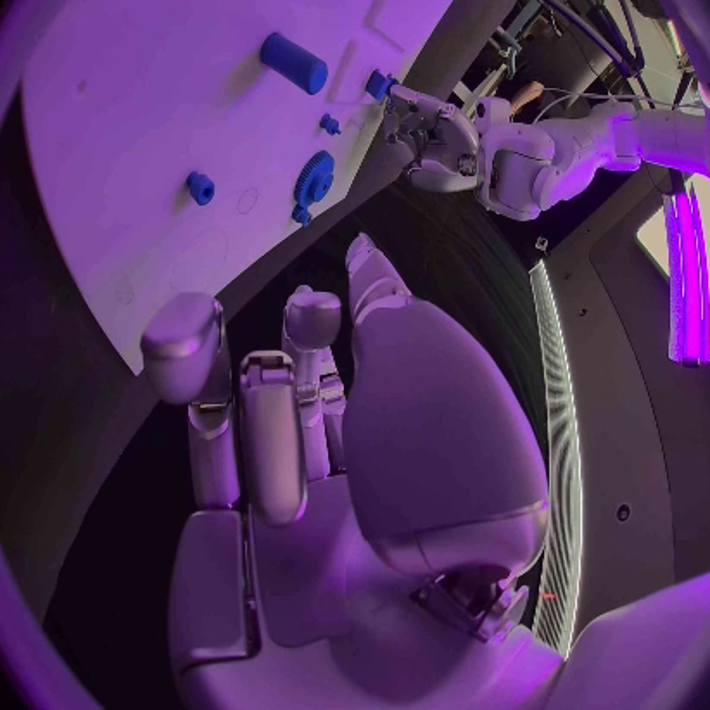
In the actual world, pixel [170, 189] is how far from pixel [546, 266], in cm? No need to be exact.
334 centimeters
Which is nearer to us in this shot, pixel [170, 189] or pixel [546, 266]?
Pixel [170, 189]
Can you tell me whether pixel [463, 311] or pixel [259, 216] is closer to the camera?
Pixel [259, 216]
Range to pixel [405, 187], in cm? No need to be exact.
138 centimeters
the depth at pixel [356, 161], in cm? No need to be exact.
33 centimeters
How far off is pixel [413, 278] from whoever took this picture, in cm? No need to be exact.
106 centimeters
